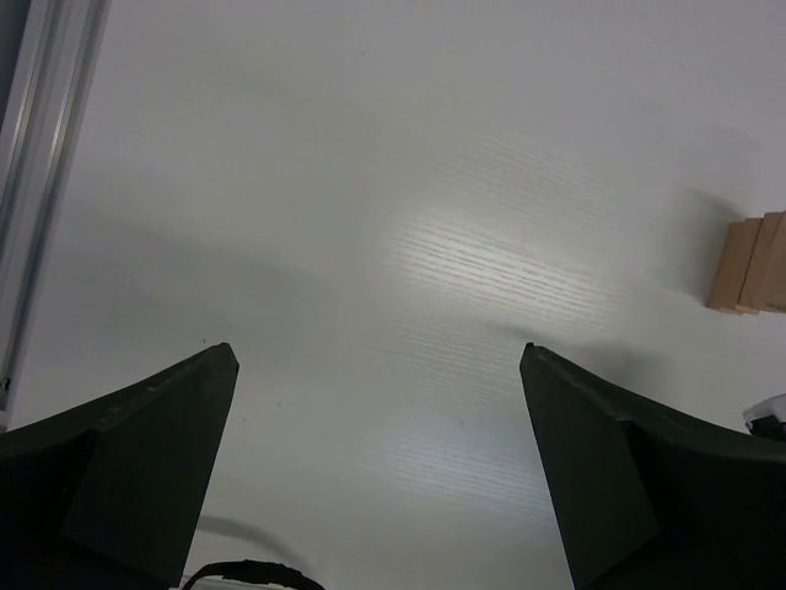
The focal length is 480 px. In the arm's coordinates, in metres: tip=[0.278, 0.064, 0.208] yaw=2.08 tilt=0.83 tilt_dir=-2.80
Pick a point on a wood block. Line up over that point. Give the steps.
Wood block: pixel (743, 232)
Spot straight below the gripper: (337, 305)
Error right in the image ≈ 0.326 m
Error up in the image ≈ 0.054 m
Image right, in the arm's axes = (cos(yaw), sin(yaw)) = (cos(2.08), sin(2.08)) = (-0.487, 0.873)
Image up, in the arm's axes = (-sin(yaw), cos(yaw)) = (-0.873, -0.487)
Move = error right × image right + error up × image up = 0.326 × (-0.487, 0.873) + 0.054 × (-0.873, -0.487) = (-0.206, 0.258) m
Target = tip + move = (0.278, 0.064) + (-0.206, 0.258) = (0.072, 0.322) m
Length of the move = √((-0.206)² + 0.258²) = 0.330 m
Already lined up (within 0.02 m)? 0.330 ≥ 0.02, so no
